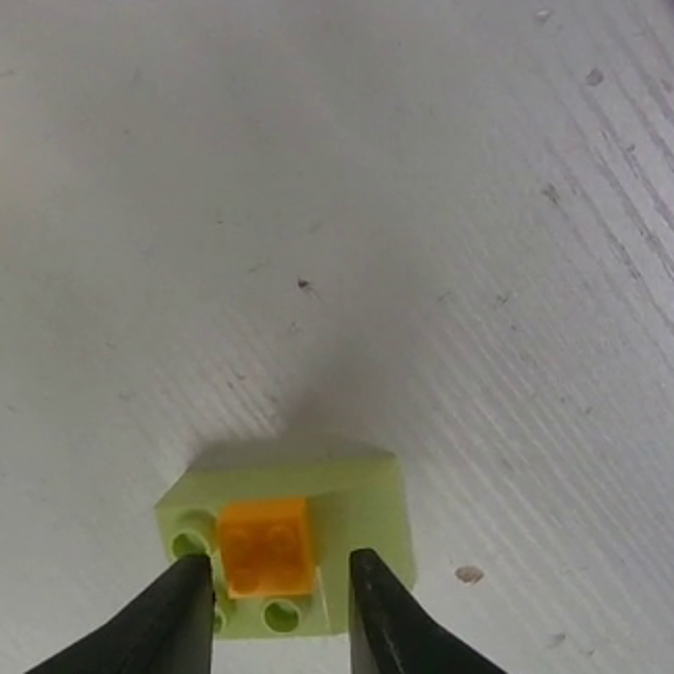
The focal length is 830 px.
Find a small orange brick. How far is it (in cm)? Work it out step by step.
Position in the image: (266, 539)
Opposite edges: (261, 500), (270, 596)
Apparent size = sqrt((270 - 261)^2 + (596 - 500)^2) = 96 px
Real size: about 1.8 cm
Distance = focal length * real size / apparent size = 830 * 1.8 / 96 = 15.6 cm
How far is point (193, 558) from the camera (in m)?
0.14
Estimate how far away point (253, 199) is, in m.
0.16
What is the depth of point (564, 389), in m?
0.16
